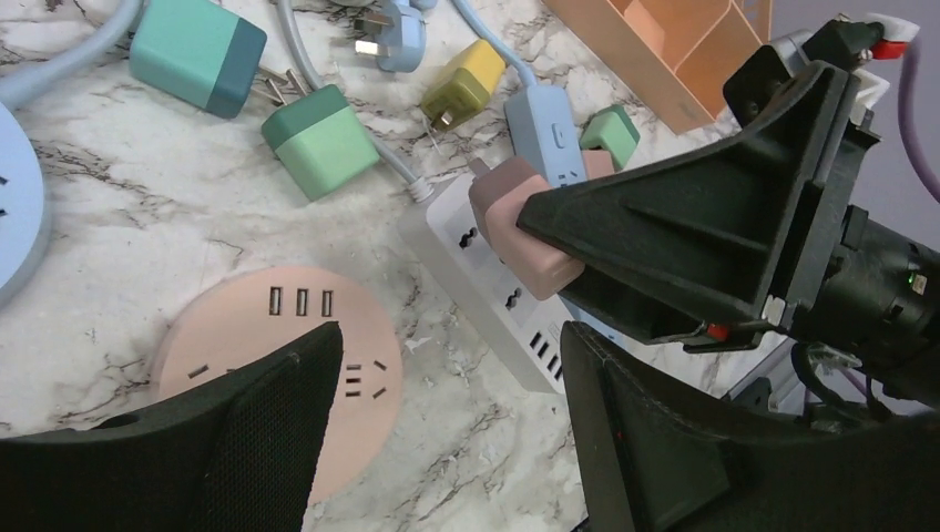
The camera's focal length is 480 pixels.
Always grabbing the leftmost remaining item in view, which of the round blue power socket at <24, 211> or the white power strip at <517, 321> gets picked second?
The white power strip
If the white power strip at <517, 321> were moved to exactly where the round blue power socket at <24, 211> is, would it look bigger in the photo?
Yes
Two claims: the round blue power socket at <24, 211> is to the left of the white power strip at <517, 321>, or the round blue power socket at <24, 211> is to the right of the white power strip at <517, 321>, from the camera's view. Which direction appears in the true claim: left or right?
Left
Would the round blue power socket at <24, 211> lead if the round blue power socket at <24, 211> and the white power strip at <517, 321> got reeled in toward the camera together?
Yes
